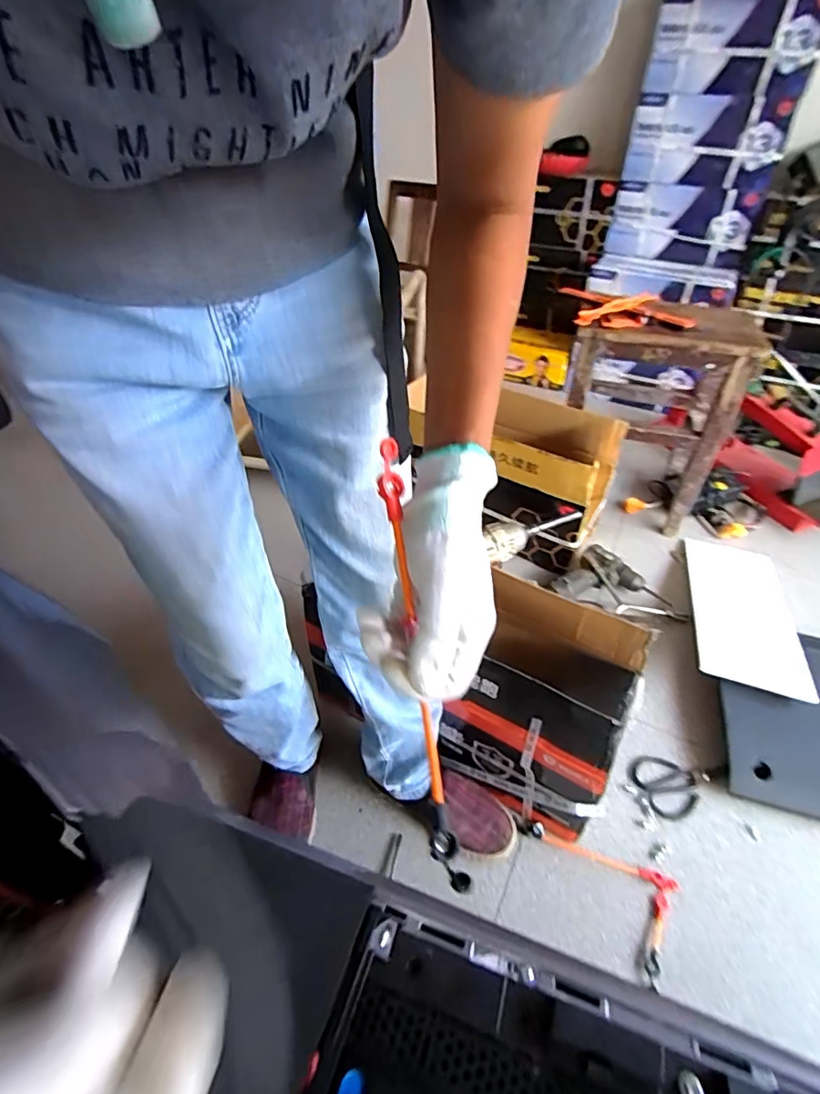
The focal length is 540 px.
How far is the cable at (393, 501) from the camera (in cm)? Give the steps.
Endpoints: (381, 445), (453, 890)
Actual size ≈ 25.8 cm
Size in the image = √((453 - 381)² + (890 - 445)²) = 451 px
Distance = focal length × actual size / size in the image = 540 × 25.8 / 451 = 30.9 cm
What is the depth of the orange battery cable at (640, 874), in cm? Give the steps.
Endpoints: (531, 825), (657, 987)
Actual size ≈ 29.1 cm
Size in the image = √((657 - 531)² + (987 - 825)²) = 205 px
Distance = focal length × actual size / size in the image = 540 × 29.1 / 205 = 76.7 cm
